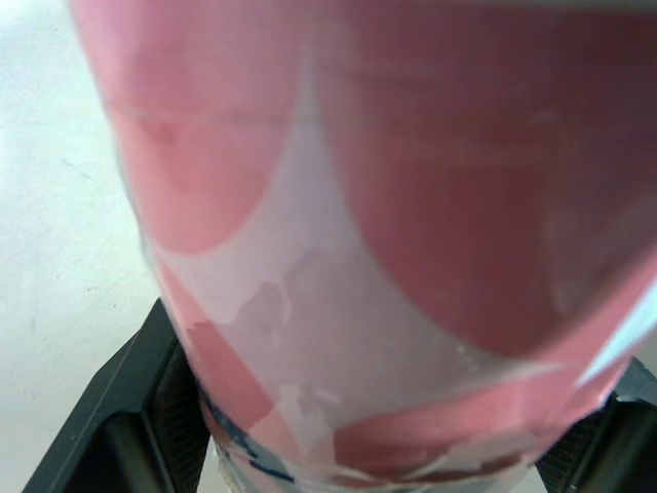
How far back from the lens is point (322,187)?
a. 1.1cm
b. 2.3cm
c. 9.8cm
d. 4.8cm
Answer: c
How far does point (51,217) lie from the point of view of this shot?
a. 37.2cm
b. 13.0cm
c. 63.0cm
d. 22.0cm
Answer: b
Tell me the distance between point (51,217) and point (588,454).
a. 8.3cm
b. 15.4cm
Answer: b
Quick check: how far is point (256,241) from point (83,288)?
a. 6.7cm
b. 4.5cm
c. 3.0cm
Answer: a
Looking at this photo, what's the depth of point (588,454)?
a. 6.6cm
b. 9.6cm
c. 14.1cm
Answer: a
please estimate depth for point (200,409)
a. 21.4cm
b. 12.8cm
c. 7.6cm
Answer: c
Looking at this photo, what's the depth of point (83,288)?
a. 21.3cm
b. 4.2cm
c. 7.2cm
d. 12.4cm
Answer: d
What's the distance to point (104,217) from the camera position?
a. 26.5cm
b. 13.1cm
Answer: b
